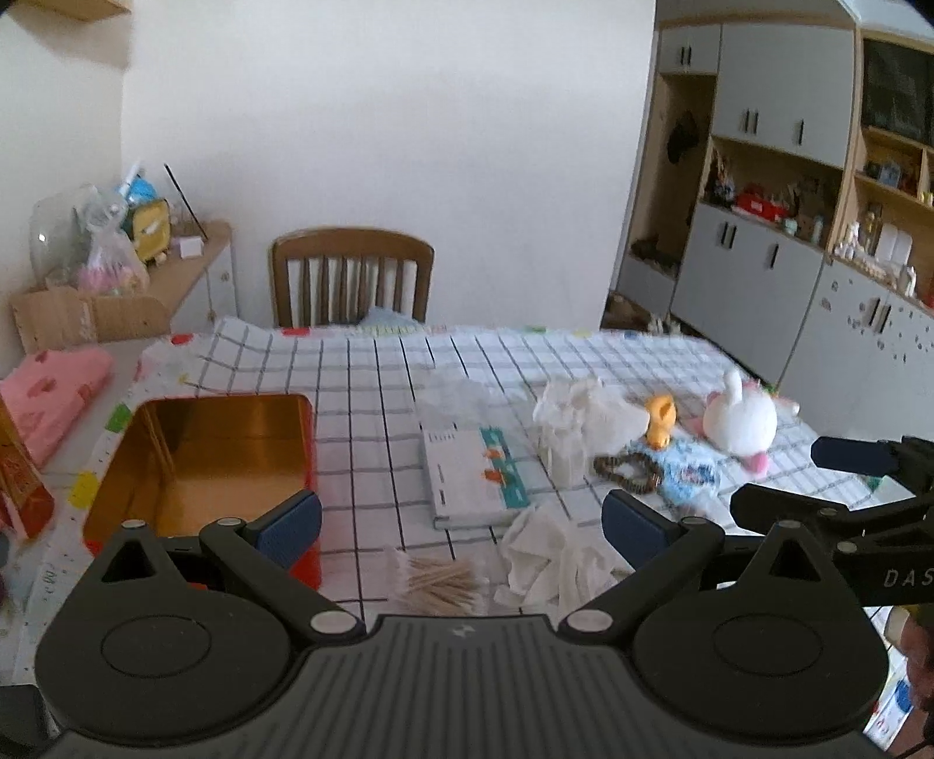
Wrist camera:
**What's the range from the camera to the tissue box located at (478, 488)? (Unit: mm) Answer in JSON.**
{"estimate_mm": 382}

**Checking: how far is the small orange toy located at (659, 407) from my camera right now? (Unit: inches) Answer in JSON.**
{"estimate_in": 20.7}

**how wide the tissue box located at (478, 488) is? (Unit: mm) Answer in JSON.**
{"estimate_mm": 84}

